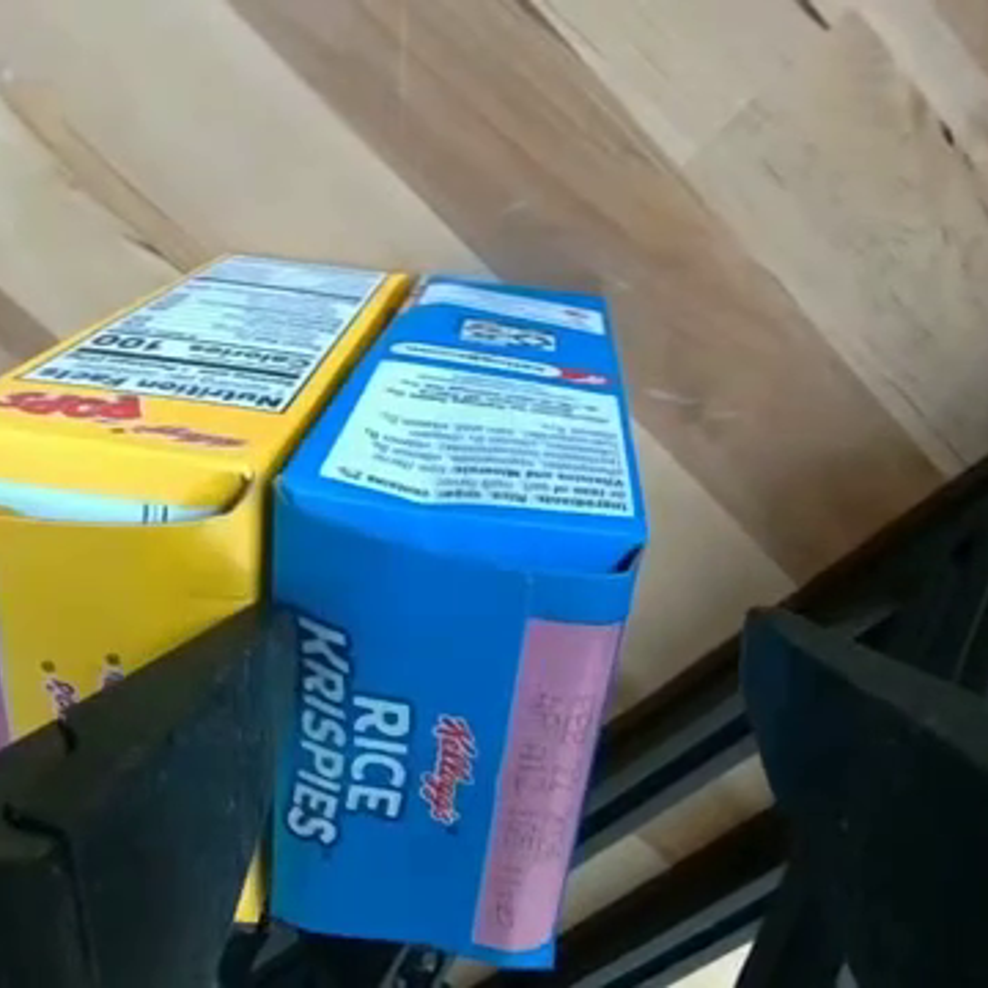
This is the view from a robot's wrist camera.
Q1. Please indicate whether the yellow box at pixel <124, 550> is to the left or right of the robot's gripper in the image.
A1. Left.

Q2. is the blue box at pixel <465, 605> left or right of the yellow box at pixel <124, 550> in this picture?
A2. Right.

